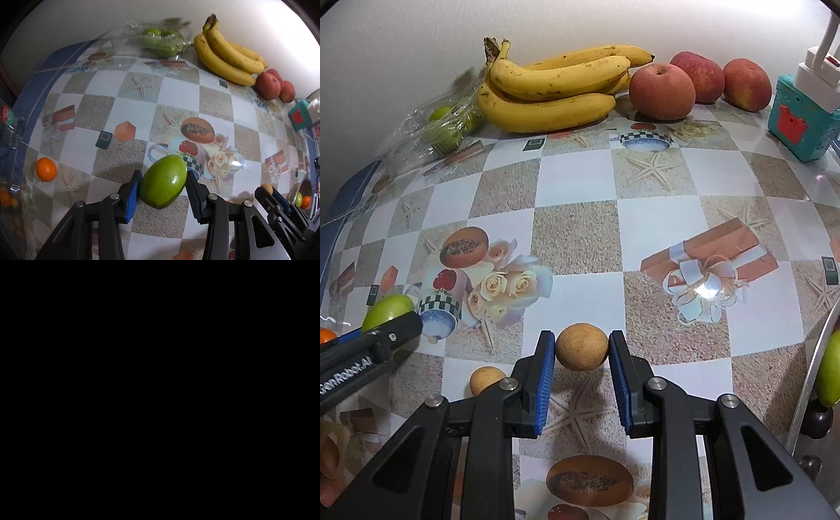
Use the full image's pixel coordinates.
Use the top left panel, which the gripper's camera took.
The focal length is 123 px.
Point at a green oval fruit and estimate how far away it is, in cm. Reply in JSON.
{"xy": [163, 181], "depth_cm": 9.3}
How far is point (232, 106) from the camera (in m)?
0.19
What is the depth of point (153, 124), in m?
0.17
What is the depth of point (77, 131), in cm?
15.7
